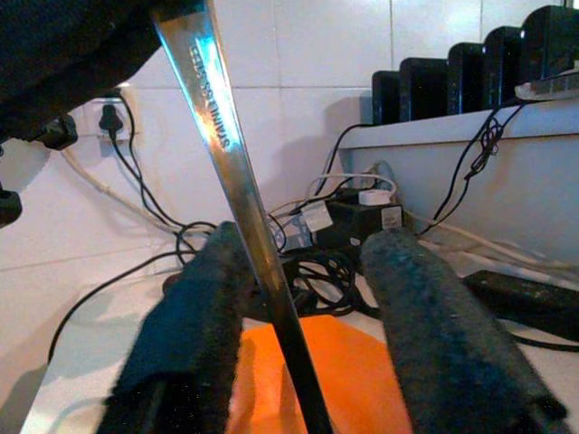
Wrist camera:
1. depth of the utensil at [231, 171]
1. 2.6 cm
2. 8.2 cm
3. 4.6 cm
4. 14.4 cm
2.
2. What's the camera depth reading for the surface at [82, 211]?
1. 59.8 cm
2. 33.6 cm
1.
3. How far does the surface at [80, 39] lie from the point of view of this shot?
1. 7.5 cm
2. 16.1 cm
1.
